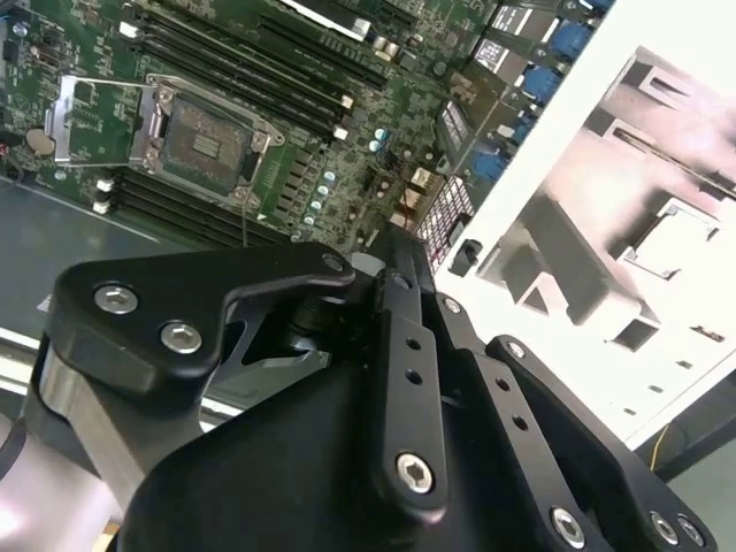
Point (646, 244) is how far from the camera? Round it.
37 cm
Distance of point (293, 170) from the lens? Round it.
34 cm
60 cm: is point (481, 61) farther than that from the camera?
no
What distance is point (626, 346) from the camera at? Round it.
40 cm
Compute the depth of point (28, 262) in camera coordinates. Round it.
30 cm
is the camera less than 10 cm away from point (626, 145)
no
